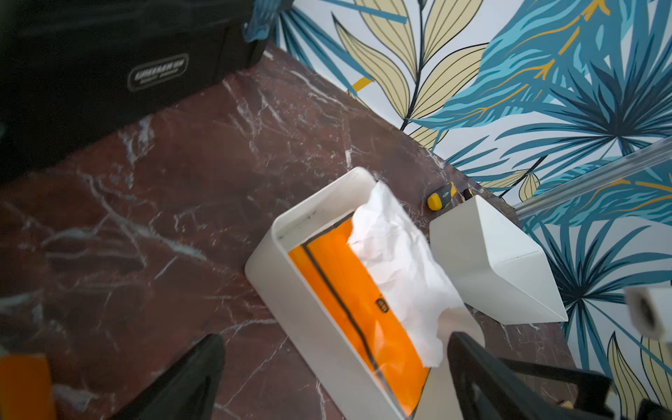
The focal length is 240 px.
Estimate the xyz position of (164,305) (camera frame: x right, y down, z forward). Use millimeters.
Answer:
(-136, 71, 187)

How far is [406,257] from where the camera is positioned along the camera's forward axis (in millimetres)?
213

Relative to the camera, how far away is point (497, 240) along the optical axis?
17.89 inches

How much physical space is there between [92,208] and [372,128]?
420 millimetres

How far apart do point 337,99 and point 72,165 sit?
37.4cm

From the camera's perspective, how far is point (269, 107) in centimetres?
34.0

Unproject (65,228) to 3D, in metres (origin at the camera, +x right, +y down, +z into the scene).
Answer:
(-0.200, 0.014, 0.174)

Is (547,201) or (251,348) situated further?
(547,201)

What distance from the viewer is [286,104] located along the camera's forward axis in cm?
36.1

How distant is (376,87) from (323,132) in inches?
8.00

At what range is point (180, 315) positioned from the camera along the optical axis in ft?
0.623

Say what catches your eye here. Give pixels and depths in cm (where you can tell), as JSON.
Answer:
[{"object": "tissue box", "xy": [291, 309]}, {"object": "screwdriver", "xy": [439, 196], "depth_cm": 46.5}, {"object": "tissue paper", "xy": [400, 263], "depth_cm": 21.1}]

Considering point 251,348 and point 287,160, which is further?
point 287,160

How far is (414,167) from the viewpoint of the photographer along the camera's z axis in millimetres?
503

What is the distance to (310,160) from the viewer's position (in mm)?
341

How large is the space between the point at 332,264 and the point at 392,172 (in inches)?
11.87

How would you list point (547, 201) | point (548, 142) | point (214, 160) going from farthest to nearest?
point (547, 201)
point (548, 142)
point (214, 160)

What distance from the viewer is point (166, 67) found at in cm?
20.9
